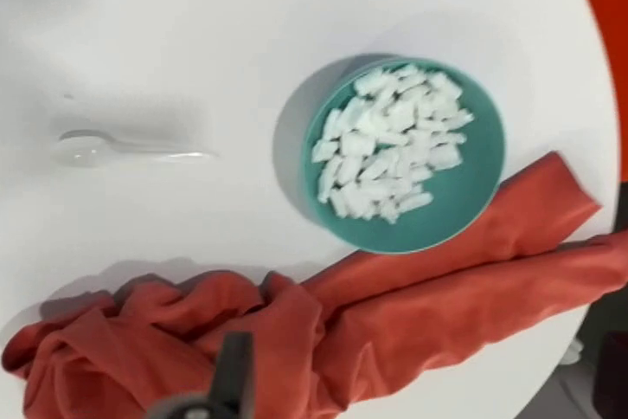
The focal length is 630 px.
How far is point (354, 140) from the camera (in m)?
0.548
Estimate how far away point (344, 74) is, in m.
0.538
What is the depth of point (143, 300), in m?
0.579
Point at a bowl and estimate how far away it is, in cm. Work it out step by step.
Pixel: (477, 159)
Opposite edges: (304, 209), (493, 102)
Span in pixels = √((493 - 304)² + (209 - 102)²) = 217 px
Physical span ≈ 18.4 cm
Distance = focal length · physical span / span in pixels = 630 · 18.4 / 217 = 53.4 cm
